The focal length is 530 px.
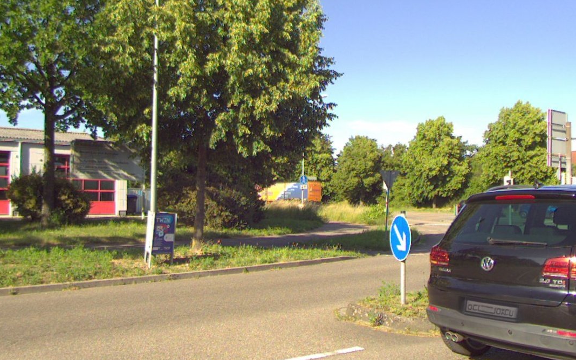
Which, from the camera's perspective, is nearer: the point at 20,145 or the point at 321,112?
the point at 321,112

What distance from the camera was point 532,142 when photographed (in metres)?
62.7

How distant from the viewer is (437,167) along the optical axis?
70029 millimetres

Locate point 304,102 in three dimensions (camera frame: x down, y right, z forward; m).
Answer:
(-1.97, 0.42, 14.05)

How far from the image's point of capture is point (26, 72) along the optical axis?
1857 cm

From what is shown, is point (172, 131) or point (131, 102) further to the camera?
point (172, 131)

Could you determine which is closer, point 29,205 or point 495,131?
point 29,205

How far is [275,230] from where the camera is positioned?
2270 cm

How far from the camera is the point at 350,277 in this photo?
34.6ft

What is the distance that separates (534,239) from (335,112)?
9.66 metres

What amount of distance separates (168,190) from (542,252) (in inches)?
747

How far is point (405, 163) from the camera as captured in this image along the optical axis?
73354 millimetres

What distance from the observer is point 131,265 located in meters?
10.7

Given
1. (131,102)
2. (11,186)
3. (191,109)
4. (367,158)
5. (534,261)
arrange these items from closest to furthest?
(534,261)
(131,102)
(191,109)
(11,186)
(367,158)

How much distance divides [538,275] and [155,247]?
8809 millimetres

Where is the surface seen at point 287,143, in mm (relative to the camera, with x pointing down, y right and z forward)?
(-932, -38, 14159)

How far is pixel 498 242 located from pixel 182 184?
18044 millimetres

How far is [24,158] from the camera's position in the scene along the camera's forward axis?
93.9ft

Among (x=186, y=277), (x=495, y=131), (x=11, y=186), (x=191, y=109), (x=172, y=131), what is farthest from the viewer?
(x=495, y=131)

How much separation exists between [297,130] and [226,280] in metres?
5.31

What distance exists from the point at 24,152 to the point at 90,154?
922cm

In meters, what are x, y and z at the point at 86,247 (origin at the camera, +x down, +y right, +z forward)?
(1.65, -5.15, 13.18)

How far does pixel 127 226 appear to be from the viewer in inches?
747
